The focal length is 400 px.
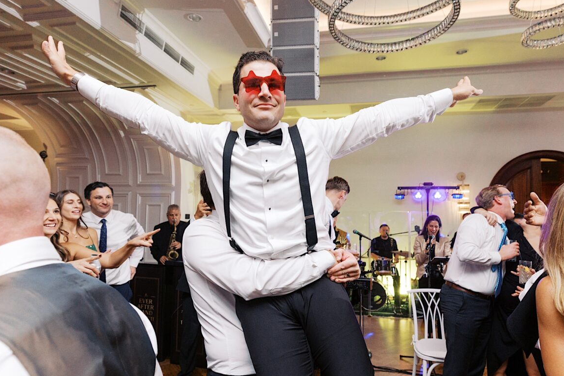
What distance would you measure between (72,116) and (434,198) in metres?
6.59

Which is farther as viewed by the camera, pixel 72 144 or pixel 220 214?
pixel 72 144

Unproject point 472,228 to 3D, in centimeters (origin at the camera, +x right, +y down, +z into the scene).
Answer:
(138, 29, 278)

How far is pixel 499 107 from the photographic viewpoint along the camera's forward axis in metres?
7.36

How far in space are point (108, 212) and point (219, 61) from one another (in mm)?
3322

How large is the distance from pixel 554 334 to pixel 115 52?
4750 millimetres

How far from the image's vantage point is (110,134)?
6.40 m

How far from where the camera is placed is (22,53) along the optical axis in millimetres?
4459

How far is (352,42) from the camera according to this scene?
4576 millimetres

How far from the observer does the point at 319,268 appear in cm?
137

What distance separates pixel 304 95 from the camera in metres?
4.09

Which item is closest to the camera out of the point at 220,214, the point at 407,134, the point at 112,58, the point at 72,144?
the point at 220,214

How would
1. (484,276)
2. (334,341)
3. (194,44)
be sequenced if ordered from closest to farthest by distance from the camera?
(334,341), (484,276), (194,44)

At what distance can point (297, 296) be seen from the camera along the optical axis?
1386 millimetres

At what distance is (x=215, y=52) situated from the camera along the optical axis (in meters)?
5.95

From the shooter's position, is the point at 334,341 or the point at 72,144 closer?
the point at 334,341

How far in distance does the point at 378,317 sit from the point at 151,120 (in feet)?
19.8

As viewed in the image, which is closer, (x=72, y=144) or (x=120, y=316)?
(x=120, y=316)

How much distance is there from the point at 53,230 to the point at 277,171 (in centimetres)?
183

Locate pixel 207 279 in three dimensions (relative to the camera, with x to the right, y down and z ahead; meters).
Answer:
(-0.28, 0.35, 1.53)

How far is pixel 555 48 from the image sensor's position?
5.88 m

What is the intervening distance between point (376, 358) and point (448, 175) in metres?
4.58

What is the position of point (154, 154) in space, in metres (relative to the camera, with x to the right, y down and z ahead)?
(-2.03, -0.53, 6.46)
